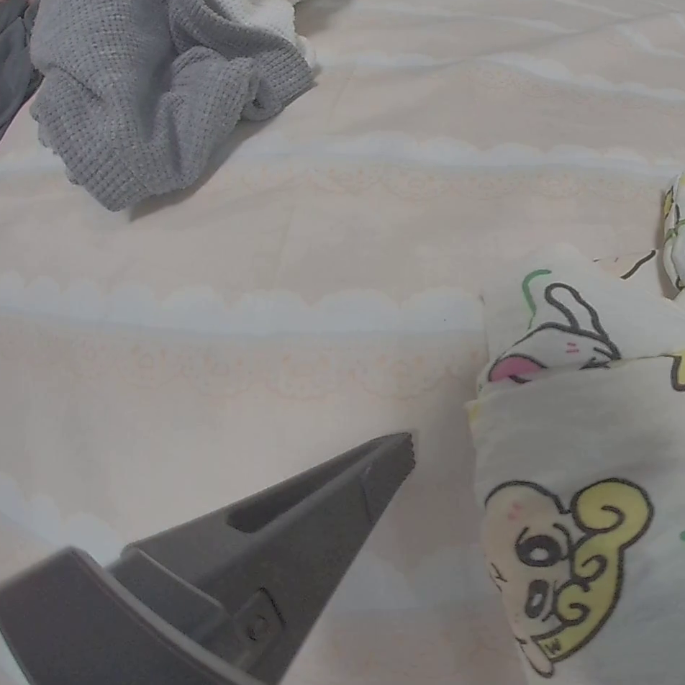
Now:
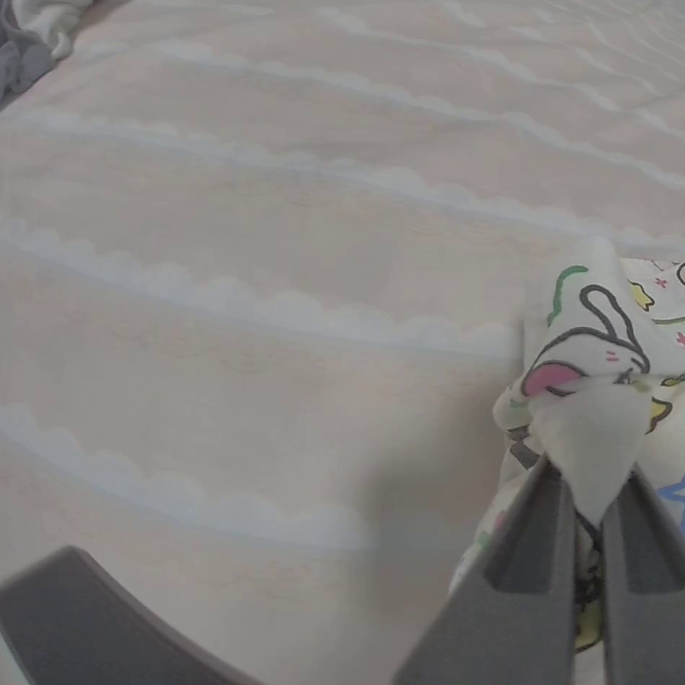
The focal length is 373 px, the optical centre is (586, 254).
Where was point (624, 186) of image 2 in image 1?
out of view
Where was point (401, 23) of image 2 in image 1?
[671, 40]
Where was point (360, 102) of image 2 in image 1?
out of view
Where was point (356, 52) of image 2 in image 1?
[679, 72]
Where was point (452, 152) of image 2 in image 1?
out of view
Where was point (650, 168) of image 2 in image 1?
out of view
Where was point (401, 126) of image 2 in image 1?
out of view
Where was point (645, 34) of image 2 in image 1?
out of view
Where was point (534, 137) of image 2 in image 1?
out of view
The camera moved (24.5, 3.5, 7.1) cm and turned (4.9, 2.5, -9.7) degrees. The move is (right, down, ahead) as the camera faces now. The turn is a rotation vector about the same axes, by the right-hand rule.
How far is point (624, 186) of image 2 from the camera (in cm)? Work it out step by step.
In image 1: out of view, so can't triangulate
Depth ≈ 26.4 cm
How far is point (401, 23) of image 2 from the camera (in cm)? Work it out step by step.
In image 1: (671, 40)
Lens distortion: too large to triangulate
Depth ≈ 25.7 cm
